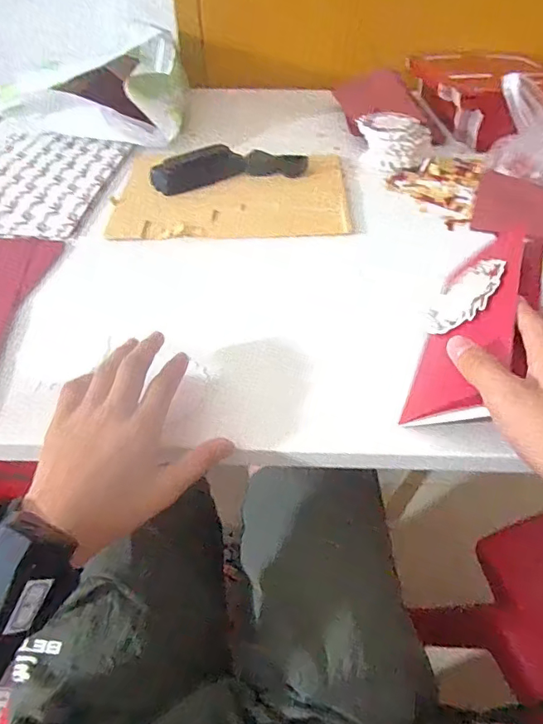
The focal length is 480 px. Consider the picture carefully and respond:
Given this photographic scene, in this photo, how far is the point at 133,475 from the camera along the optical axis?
0.28 metres

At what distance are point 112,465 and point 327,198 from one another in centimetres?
39.9

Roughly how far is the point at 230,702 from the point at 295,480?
15.7 cm

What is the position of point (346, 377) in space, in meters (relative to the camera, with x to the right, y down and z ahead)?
(0.057, 0.011, 0.365)

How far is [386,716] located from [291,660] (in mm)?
70

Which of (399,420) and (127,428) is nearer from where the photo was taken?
(127,428)

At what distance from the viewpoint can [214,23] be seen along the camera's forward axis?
0.78 meters

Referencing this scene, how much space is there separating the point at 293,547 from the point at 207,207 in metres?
0.36

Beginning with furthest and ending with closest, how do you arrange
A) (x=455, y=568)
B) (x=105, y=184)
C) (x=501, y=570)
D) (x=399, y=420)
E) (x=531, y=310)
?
(x=455, y=568), (x=105, y=184), (x=501, y=570), (x=399, y=420), (x=531, y=310)

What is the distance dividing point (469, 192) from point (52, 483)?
518 mm

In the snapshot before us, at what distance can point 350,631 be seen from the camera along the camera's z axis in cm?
34.0

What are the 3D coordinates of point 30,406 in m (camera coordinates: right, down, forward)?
(-0.179, 0.033, 0.361)

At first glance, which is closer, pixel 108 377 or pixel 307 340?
pixel 108 377

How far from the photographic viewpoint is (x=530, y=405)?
9.34 inches

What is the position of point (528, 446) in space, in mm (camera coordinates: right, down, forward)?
(125, 41, 235)

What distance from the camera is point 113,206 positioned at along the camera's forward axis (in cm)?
54.0

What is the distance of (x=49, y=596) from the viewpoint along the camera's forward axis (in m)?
0.23

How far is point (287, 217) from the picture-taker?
1.742 ft

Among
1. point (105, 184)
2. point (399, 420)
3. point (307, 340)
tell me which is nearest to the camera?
point (399, 420)

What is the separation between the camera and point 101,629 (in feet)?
1.15

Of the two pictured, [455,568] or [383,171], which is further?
[455,568]

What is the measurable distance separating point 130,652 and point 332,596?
0.15 metres

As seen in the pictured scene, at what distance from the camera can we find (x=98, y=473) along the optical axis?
276 millimetres
